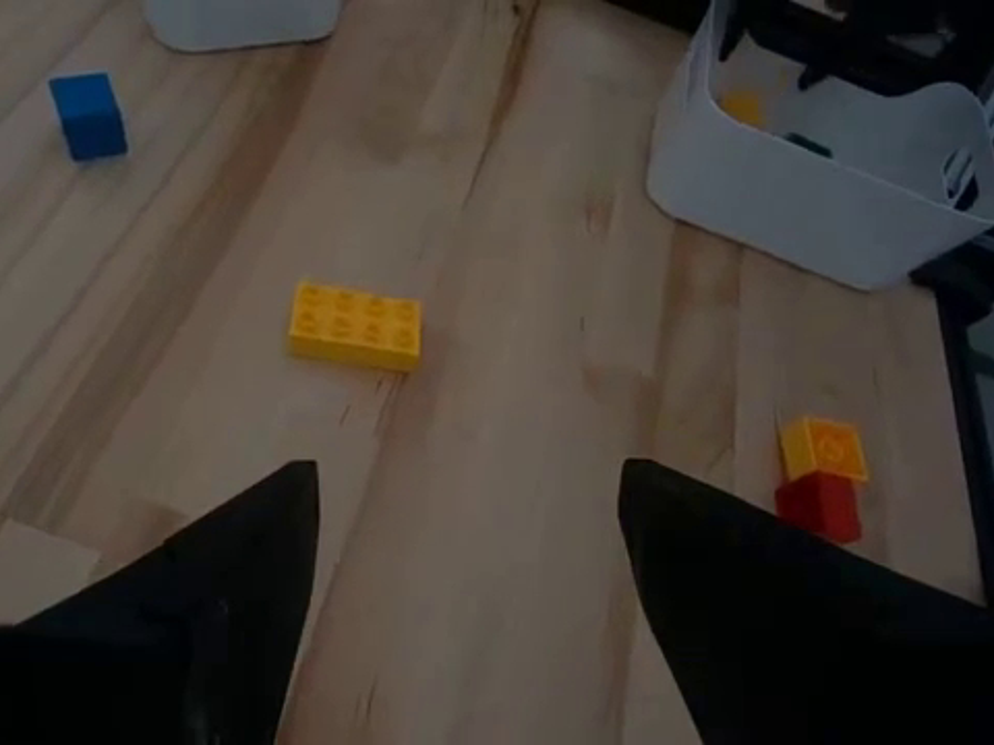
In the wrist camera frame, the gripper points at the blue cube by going up.
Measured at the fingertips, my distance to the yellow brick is 8.9 inches.
